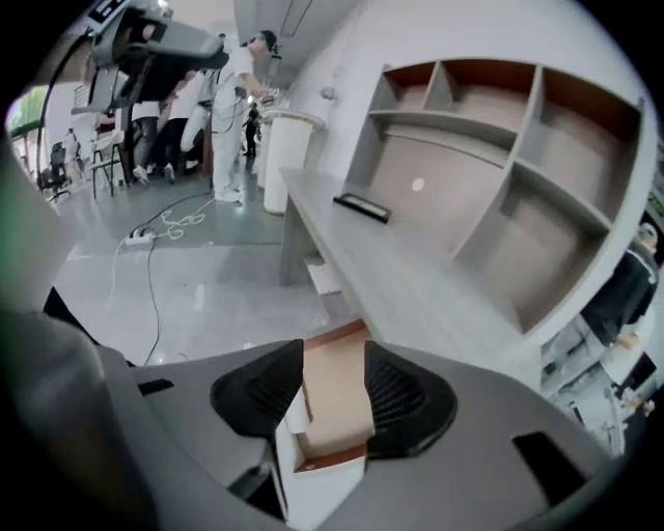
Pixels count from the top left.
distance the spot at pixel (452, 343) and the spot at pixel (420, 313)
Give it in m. 0.053
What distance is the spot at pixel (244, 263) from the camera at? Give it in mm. 893
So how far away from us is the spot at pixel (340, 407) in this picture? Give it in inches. 8.1
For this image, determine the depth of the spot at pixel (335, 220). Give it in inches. 12.1
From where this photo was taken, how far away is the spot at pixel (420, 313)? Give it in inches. 6.6
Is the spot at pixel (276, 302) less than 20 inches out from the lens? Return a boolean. false
